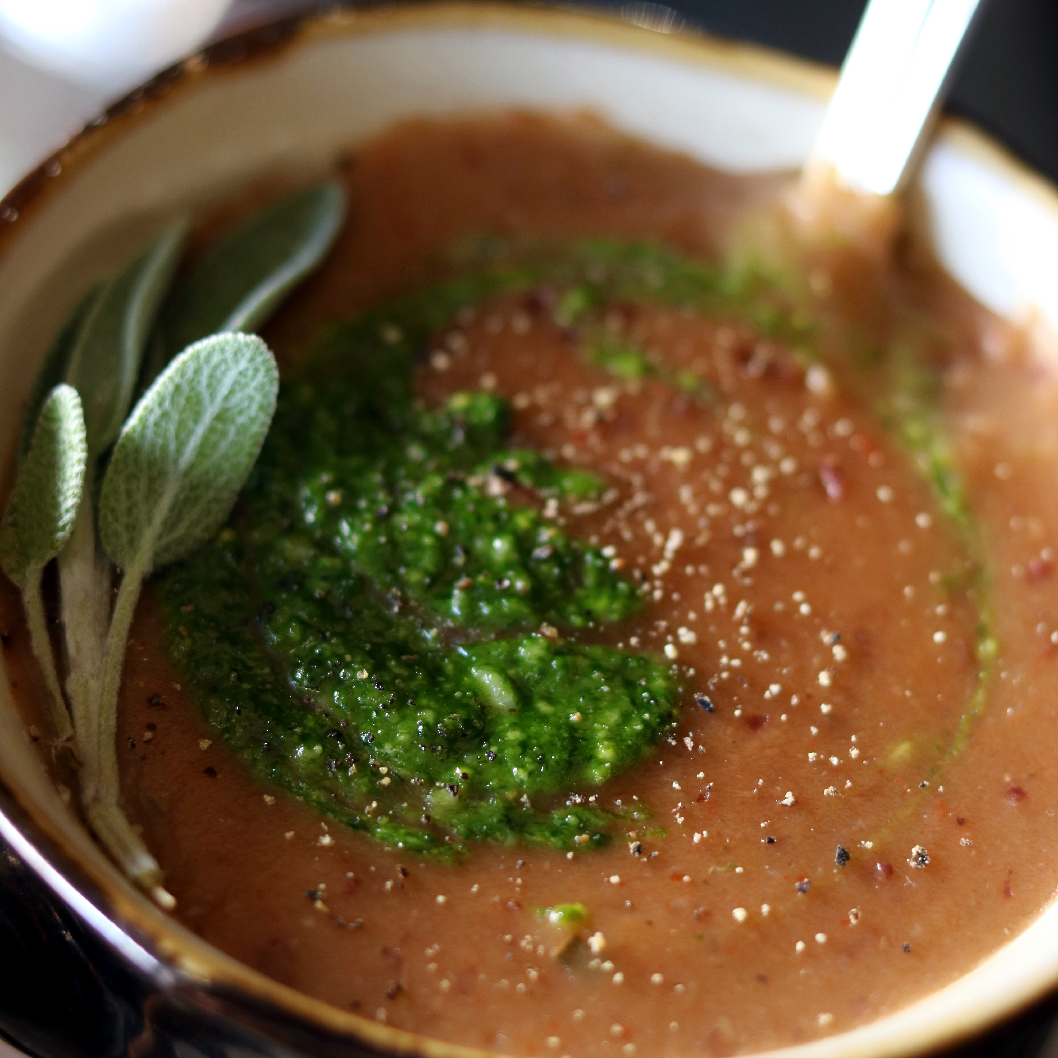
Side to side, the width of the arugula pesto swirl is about 4 cm.
